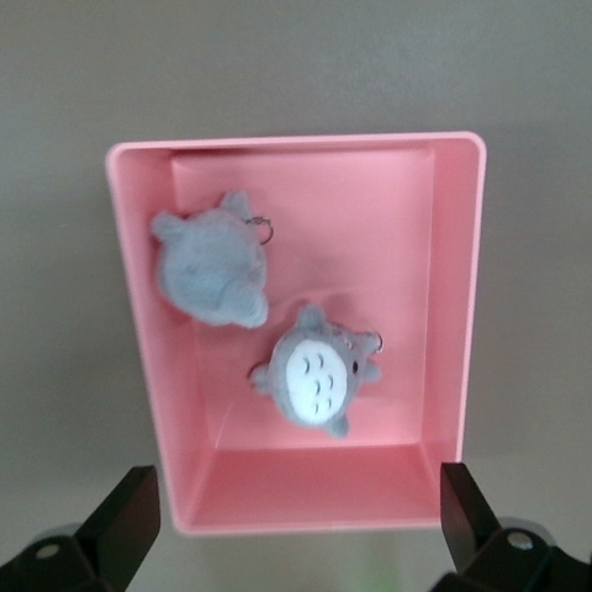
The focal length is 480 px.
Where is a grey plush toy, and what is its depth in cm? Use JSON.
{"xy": [316, 373], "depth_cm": 38.9}
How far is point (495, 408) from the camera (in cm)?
48.3
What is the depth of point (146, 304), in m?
0.348
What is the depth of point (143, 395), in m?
0.470
